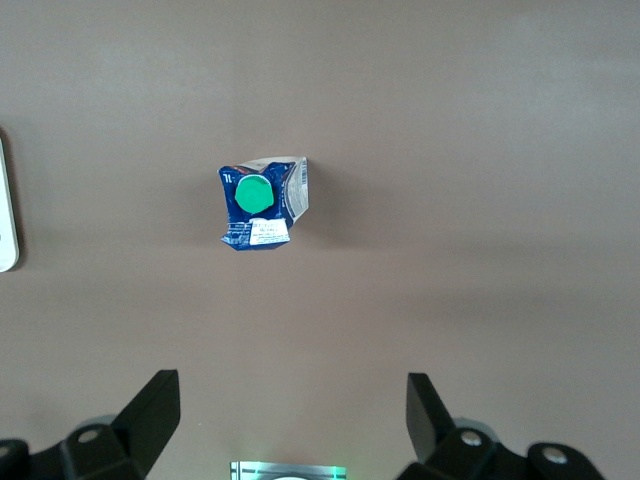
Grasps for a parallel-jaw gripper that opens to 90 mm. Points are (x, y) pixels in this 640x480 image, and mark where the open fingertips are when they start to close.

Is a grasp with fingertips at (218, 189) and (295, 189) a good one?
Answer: Yes

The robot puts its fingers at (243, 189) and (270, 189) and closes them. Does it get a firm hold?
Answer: No

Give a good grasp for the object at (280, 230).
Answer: [[221, 207], [298, 203]]

